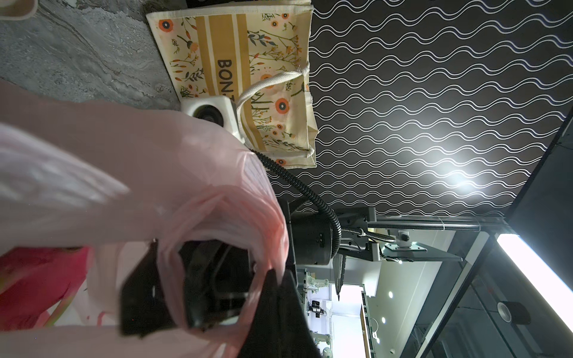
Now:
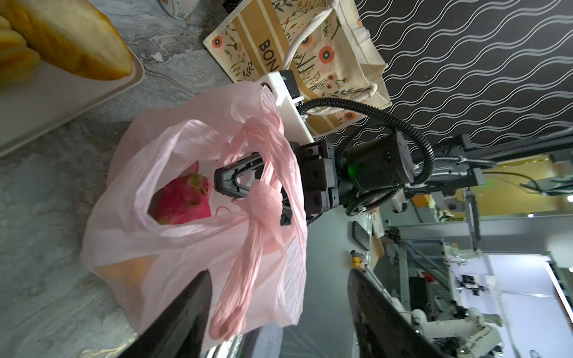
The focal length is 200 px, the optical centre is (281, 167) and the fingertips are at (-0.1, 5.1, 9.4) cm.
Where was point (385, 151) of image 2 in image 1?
[319, 233]
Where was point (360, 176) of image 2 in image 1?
[294, 250]
